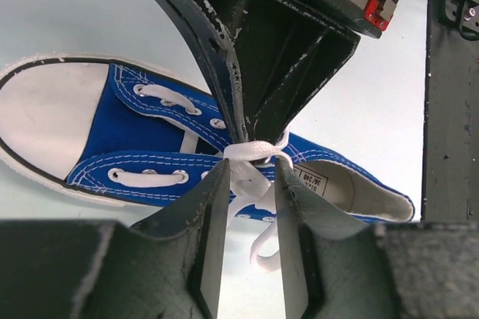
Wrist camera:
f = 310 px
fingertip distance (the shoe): 8.2 centimetres
